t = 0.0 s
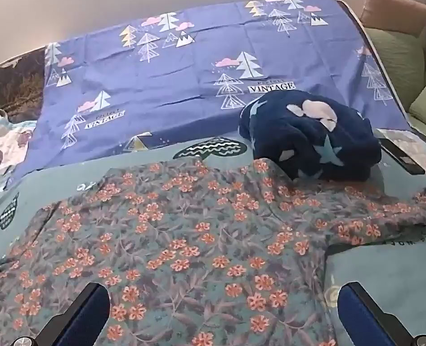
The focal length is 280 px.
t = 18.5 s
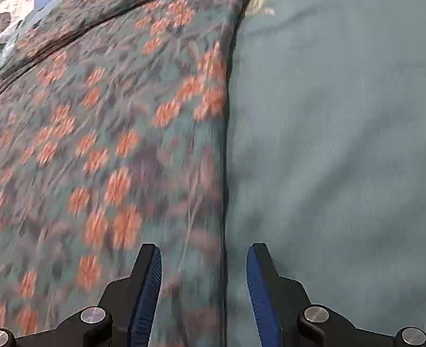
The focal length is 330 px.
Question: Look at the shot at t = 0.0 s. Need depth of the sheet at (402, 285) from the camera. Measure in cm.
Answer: 22.7

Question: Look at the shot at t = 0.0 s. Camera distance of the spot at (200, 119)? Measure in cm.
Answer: 81.6

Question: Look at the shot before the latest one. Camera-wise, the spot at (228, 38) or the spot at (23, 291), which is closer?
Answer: spot at (23, 291)

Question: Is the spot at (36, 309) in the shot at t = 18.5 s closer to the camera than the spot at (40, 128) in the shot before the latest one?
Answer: yep

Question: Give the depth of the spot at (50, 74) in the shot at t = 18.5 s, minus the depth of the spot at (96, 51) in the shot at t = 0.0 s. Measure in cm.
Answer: -82.5

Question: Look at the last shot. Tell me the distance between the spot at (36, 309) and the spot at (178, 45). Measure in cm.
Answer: 19.2

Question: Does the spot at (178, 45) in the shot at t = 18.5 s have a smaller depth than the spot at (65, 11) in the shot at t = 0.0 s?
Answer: yep

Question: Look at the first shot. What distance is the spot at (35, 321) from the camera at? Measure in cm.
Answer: 22.9

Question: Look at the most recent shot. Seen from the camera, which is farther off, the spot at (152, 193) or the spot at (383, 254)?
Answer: spot at (152, 193)

